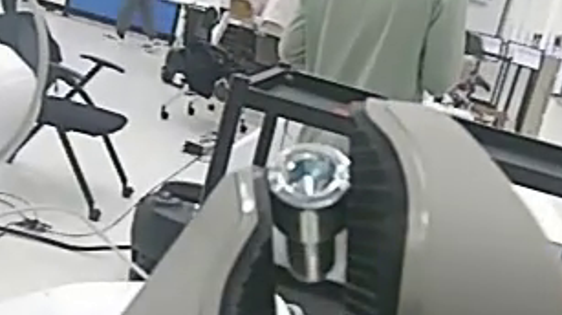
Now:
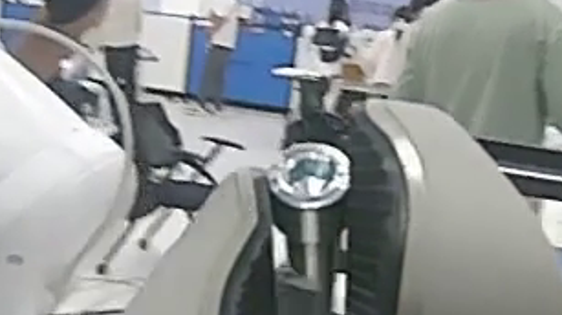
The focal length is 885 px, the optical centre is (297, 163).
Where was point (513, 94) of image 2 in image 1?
[400, 52]
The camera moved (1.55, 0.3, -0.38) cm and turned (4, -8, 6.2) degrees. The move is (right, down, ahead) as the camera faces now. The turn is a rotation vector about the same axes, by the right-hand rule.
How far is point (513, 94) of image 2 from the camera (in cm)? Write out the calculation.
In image 1: (400, 52)
Lens distortion: small
Without the rotation = (400, 52) rotated by (-4, 8, -6.2) degrees = (517, 95)
Disparity in x = 517 − 513 = 4 px, too small to triangulate
Estimated depth ≈ 196.0 cm
